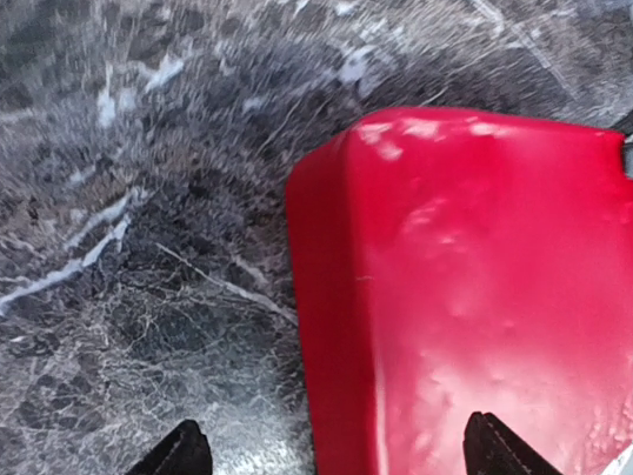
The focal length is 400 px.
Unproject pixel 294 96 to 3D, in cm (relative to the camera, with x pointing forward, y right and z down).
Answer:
(17.4, -1.0, -6.3)

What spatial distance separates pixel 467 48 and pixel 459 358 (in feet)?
0.590

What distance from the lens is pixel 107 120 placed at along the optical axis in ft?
0.480

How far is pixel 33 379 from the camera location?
5.25 inches

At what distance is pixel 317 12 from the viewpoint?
17.8 centimetres

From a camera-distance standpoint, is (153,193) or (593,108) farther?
(593,108)

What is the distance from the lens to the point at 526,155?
141mm

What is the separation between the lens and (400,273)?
0.120m

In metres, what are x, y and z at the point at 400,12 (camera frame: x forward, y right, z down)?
(0.195, 0.046, -0.124)

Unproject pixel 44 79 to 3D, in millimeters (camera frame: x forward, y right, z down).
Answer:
(136, -116, -66)

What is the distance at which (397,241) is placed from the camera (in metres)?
0.120

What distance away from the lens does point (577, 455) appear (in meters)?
0.150

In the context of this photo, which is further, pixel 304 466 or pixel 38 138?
pixel 304 466

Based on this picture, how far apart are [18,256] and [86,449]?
0.086 metres

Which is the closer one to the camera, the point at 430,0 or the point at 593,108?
the point at 430,0

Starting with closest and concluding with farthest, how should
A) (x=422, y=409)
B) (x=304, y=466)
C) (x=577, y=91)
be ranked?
(x=422, y=409) < (x=304, y=466) < (x=577, y=91)

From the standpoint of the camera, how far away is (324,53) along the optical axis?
0.179 metres

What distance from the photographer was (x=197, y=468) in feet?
0.264

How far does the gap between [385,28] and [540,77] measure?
127 mm

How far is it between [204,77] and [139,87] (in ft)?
0.093

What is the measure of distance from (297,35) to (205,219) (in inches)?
3.77

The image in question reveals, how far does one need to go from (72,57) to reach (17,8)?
4.3cm

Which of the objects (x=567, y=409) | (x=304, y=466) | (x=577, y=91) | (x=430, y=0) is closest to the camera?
(x=567, y=409)
